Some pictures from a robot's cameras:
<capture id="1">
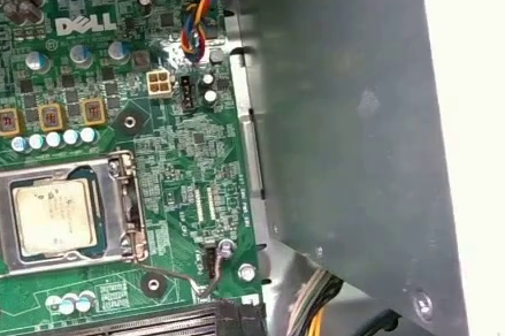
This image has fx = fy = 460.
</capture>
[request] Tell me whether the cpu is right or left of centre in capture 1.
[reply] Left.
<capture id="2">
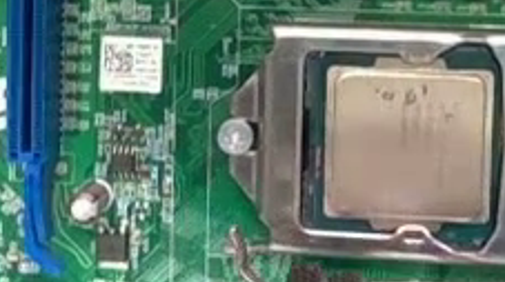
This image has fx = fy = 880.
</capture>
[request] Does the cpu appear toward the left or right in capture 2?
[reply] Right.
